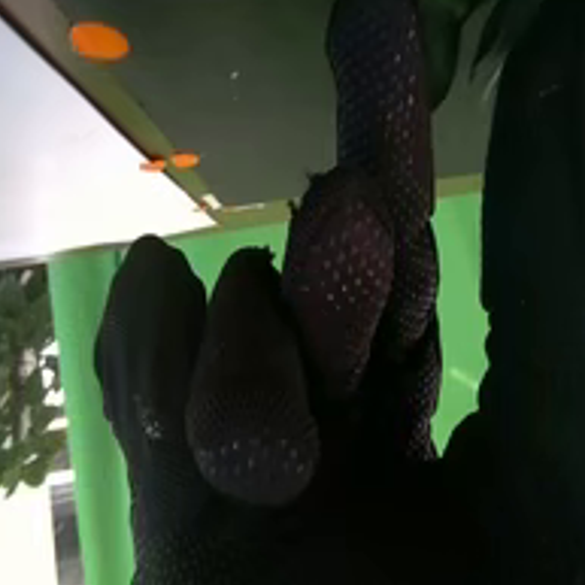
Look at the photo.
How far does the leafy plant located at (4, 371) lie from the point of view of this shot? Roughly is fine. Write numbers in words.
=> Two hundred fifty-four centimetres
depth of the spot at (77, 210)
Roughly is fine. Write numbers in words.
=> Twenty-three centimetres
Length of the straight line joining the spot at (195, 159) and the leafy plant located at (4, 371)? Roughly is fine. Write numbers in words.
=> Three hundred sixteen centimetres
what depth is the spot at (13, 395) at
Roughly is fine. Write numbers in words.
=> Two hundred sixty centimetres
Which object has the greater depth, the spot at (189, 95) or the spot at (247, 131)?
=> The spot at (247, 131)
